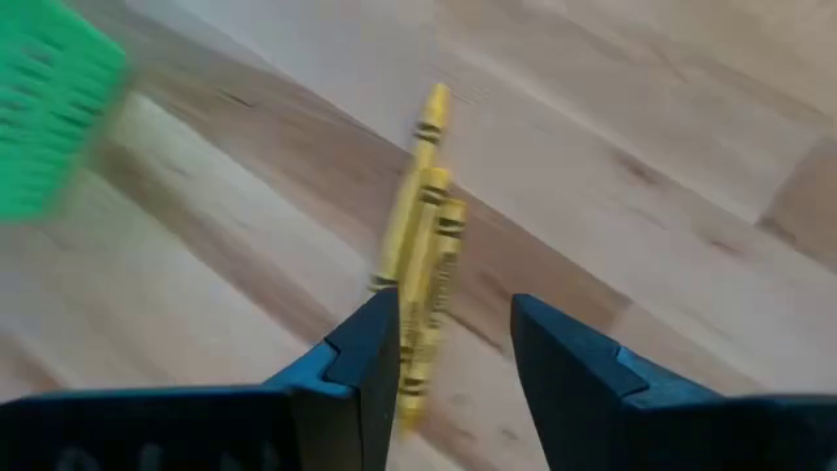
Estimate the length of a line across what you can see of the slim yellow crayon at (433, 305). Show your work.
Physical size ≈ 9.2 cm
Opposite edges: (405, 432), (457, 200)
Size in pixels = √((457 − 405)² + (432 − 200)²) = 238 px
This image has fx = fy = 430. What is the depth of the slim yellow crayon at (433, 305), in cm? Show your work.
Depth = focal length × physical size ÷ size in pixels = 430 × 9.2 ÷ 238 = 16.6 cm
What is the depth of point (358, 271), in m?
0.171
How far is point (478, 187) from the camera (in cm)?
16.3
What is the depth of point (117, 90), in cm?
19.7
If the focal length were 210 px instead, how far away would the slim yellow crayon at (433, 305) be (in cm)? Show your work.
Depth = focal length × physical size ÷ size in pixels = 210 × 9.2 ÷ 238 = 8.1 cm
